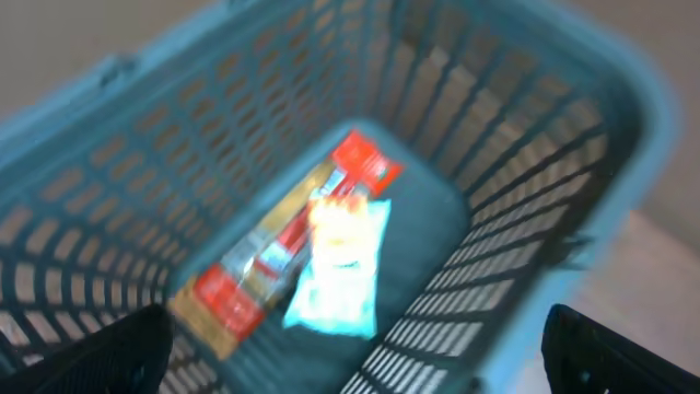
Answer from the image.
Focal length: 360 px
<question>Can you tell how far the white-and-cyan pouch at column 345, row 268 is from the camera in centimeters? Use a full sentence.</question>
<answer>The picture puts the white-and-cyan pouch at column 345, row 268 at a depth of 32.1 centimeters.</answer>
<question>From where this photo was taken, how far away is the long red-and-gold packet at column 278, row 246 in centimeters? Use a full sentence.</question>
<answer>From the lens, the long red-and-gold packet at column 278, row 246 is about 40.0 centimeters away.</answer>
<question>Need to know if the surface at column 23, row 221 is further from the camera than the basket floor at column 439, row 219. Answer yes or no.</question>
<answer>no</answer>
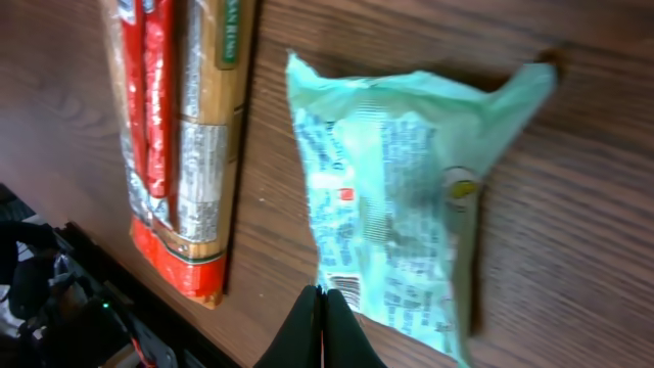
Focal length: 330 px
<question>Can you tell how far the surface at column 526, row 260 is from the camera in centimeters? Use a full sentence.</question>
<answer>The picture puts the surface at column 526, row 260 at a depth of 11.9 centimeters.</answer>
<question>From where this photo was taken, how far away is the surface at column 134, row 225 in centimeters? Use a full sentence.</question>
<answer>From the lens, the surface at column 134, row 225 is about 23.9 centimeters away.</answer>
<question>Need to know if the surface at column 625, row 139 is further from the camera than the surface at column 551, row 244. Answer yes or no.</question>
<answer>no</answer>
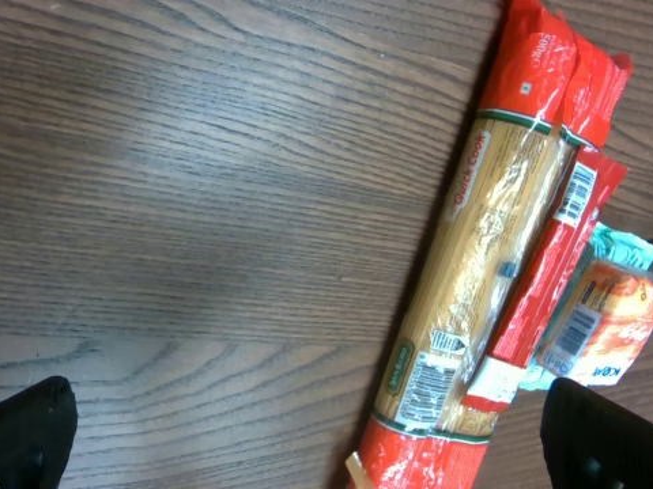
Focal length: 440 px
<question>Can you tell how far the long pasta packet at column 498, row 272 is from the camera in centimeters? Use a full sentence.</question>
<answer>The picture puts the long pasta packet at column 498, row 272 at a depth of 24.5 centimeters.</answer>
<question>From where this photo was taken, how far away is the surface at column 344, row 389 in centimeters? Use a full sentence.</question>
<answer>From the lens, the surface at column 344, row 389 is about 26.4 centimeters away.</answer>
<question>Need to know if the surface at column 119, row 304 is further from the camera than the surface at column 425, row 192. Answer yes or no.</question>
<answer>no</answer>
